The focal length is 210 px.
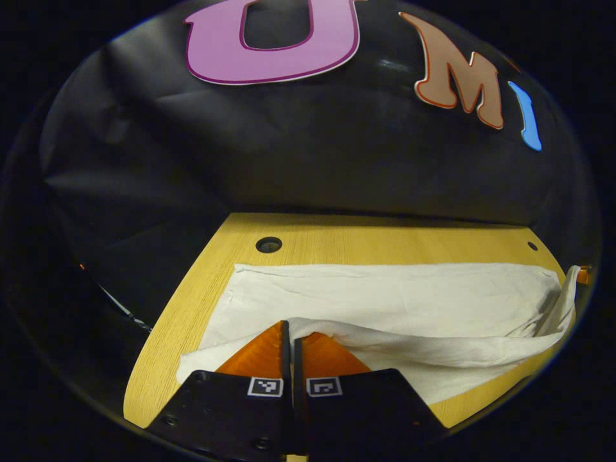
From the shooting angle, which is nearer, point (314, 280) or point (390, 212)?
point (314, 280)

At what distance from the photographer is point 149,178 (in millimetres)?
319

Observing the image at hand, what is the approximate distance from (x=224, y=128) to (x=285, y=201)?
0.217m

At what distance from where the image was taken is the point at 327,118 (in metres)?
0.272

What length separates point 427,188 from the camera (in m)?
0.372

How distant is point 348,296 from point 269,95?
14.33 inches

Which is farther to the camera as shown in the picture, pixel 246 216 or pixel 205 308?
pixel 246 216

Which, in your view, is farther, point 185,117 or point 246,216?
point 246,216

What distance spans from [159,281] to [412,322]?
0.558 metres

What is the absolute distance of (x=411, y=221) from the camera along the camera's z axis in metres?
0.474

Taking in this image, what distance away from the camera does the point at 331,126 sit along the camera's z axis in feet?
0.932

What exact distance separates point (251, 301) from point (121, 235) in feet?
1.127

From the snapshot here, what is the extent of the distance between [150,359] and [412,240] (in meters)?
0.542

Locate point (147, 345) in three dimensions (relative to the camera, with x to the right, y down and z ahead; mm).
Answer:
(-229, 189, 183)

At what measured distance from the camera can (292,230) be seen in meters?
0.438

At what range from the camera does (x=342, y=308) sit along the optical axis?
27.5cm

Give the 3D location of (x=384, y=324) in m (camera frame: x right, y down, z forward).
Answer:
(0.110, 0.147, 0.247)

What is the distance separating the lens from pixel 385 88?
8.59 inches

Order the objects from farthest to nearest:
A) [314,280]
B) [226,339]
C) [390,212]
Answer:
[390,212] > [314,280] > [226,339]

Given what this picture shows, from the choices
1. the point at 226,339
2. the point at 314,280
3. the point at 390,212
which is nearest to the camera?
the point at 226,339

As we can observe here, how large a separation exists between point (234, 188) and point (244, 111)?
19.6 centimetres

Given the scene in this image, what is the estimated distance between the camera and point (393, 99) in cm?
23.2

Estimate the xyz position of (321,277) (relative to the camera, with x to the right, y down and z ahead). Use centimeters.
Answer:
(2.2, 8.5, 32.5)
